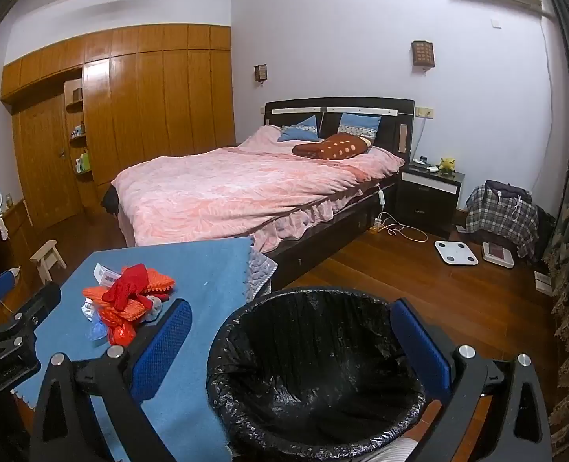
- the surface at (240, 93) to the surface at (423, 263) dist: 3.37 metres
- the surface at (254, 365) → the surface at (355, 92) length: 2.42 metres
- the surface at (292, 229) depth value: 1.16 metres
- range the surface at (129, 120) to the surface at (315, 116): 2.37 metres
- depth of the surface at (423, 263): 1.32 metres
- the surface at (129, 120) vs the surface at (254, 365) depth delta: 2.07 metres
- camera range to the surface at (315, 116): 2.40 metres
